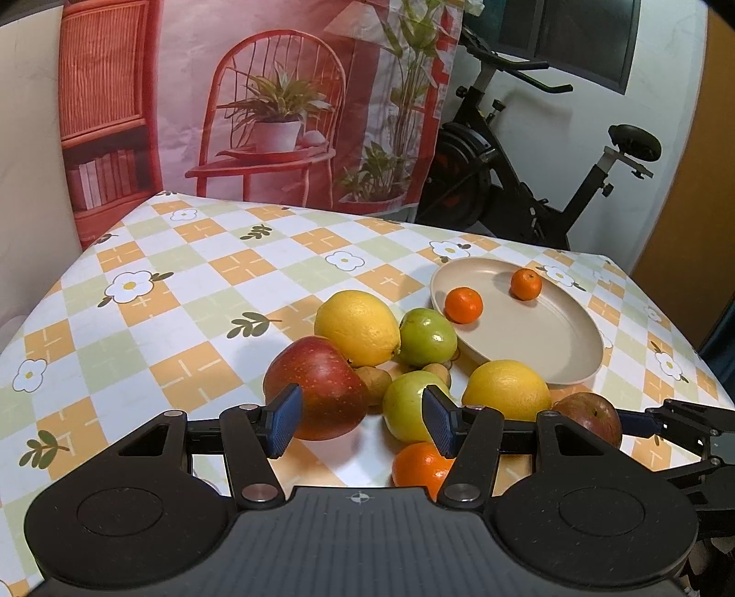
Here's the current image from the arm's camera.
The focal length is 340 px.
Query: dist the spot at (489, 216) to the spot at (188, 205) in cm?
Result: approximately 121.6cm
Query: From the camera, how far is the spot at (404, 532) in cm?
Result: approximately 5.0cm
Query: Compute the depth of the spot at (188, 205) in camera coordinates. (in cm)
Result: approximately 46.2cm
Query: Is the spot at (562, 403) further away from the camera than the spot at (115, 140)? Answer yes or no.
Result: no
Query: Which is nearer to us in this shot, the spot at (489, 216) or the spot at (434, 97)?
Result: the spot at (434, 97)
